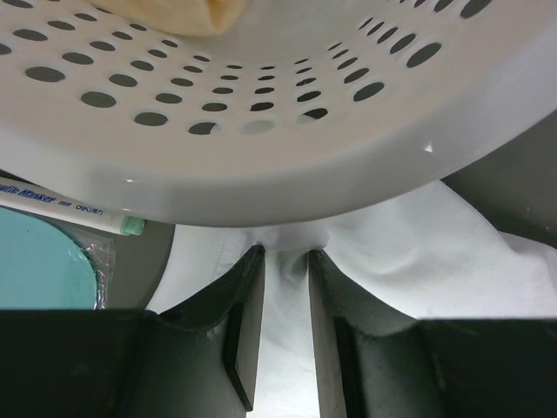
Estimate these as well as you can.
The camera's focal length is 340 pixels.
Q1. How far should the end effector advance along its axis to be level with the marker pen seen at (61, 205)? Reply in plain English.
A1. 1.9 centimetres more.

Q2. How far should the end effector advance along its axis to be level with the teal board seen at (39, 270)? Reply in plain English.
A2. 1.0 centimetres more.

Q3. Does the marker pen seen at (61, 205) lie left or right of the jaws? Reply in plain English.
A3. Easy: left.

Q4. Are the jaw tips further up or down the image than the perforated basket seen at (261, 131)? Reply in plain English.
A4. In the image, the jaw tips appear further down.

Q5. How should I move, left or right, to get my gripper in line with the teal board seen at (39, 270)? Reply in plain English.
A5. Left, that's it.

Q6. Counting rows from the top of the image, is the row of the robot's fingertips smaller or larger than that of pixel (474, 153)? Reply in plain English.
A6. The row number is larger for the robot's fingertips.

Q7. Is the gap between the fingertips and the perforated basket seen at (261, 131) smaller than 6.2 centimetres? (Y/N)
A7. N

